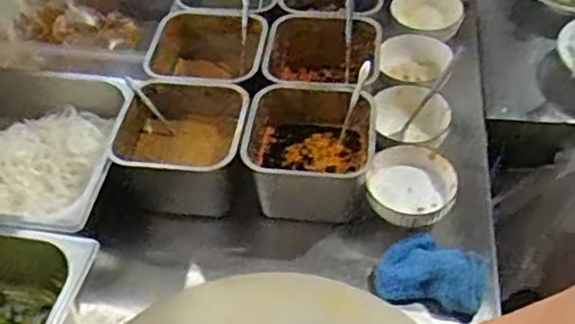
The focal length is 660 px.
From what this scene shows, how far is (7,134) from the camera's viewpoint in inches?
35.45

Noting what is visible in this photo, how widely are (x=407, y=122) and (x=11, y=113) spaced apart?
0.58 metres

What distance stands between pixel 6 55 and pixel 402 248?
2.218 ft

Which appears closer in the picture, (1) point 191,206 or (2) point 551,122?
(1) point 191,206

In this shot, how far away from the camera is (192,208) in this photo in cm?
86.4

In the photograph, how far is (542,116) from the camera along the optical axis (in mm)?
989

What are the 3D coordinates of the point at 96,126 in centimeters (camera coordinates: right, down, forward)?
(-26.5, -4.9, 92.7)

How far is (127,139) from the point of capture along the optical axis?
88.0 centimetres

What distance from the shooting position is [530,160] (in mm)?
1022

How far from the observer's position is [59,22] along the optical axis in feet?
3.54

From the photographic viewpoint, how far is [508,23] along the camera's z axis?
1.08 meters

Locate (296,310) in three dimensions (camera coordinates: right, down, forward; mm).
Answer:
(10, 172, 770)

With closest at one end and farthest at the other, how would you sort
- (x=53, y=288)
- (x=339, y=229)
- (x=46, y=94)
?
(x=53, y=288), (x=339, y=229), (x=46, y=94)

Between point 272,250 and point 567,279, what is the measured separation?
1.799ft

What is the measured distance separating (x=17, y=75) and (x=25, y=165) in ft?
0.50

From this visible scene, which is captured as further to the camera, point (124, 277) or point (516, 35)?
point (516, 35)

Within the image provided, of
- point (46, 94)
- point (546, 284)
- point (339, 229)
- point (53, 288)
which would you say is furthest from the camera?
point (546, 284)

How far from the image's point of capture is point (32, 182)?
857mm

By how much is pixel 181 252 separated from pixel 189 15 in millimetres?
361

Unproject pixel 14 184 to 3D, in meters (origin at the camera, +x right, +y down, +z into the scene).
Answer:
(-0.344, 0.029, 0.847)

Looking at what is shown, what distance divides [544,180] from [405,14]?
35.0cm

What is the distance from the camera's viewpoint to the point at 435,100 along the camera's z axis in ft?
3.05
